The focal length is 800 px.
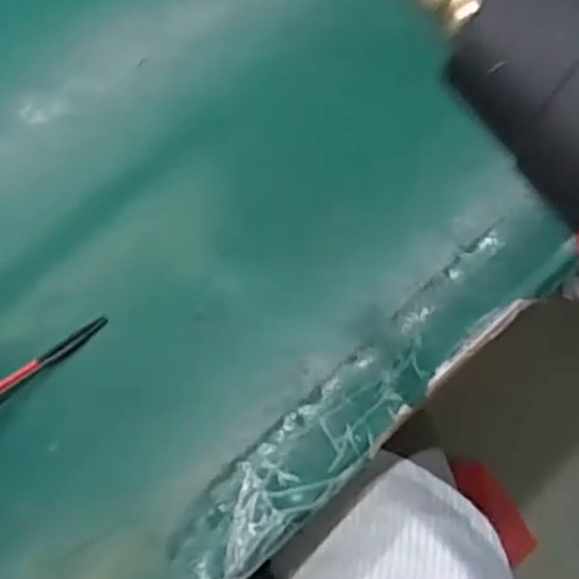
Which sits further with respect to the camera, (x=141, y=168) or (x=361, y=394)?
(x=141, y=168)

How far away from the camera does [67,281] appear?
2.553ft

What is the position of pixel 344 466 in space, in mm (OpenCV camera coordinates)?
(33, 104, 485)

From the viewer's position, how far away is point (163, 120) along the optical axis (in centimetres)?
77.6

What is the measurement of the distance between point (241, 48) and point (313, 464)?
43.8 centimetres

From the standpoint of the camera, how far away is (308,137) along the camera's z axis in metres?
0.779

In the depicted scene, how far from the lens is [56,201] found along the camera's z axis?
77.3cm

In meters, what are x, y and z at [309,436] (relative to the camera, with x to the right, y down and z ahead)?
(0.012, 0.088, 0.495)

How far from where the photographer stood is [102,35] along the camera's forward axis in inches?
29.62

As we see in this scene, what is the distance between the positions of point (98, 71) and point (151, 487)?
0.408m

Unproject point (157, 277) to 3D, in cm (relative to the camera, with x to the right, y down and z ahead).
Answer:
(-13.2, -1.3, 79.8)

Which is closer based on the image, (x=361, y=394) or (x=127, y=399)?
(x=361, y=394)

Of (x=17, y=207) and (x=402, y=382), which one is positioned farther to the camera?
(x=17, y=207)

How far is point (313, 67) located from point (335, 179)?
0.112 meters

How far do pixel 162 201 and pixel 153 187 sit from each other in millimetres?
17

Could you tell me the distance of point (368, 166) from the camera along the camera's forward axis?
0.772 metres

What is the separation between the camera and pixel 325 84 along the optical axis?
0.764 metres

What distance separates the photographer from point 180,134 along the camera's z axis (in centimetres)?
78.0

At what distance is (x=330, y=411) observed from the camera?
1.635ft

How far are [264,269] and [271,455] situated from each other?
0.334 m

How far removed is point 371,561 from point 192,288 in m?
0.368
